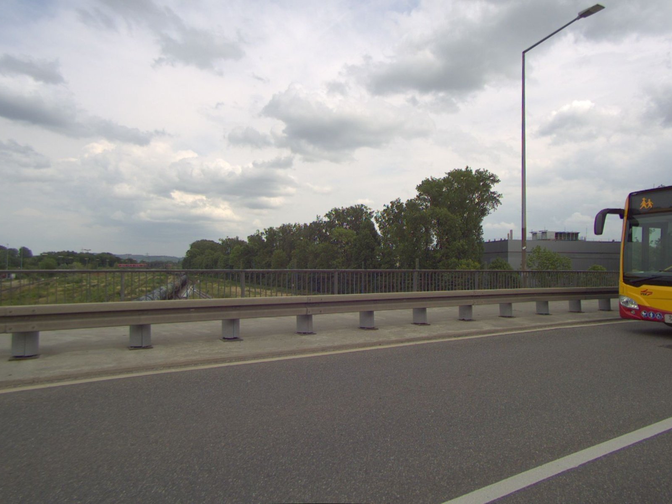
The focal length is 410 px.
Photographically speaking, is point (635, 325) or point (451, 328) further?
point (635, 325)

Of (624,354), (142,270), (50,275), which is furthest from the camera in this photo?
(142,270)

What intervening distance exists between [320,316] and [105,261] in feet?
14.2

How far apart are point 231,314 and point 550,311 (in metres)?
7.97

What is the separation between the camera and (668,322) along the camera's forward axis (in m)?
9.69

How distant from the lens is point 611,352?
6.36m

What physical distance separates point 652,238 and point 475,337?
593 centimetres

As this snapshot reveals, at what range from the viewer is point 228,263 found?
30.2ft

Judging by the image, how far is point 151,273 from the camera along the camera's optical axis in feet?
27.6

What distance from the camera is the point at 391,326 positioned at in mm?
7580

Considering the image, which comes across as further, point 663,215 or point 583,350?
point 663,215

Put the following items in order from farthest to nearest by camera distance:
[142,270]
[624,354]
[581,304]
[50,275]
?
[581,304]
[142,270]
[50,275]
[624,354]

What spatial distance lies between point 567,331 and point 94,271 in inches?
364

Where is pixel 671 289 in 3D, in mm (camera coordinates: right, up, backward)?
(6800, -733, -8627)

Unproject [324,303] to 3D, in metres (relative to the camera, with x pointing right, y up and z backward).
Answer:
(-0.20, -0.85, -7.05)

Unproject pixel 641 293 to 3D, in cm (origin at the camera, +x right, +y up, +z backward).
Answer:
(671, -88, -933)

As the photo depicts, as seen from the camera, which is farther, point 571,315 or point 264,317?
point 571,315

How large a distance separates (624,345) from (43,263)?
33.2ft

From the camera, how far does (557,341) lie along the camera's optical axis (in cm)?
714

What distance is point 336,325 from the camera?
24.0 ft

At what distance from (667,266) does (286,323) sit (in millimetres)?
9211

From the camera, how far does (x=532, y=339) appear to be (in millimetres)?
7243

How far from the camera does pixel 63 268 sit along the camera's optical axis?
7588mm
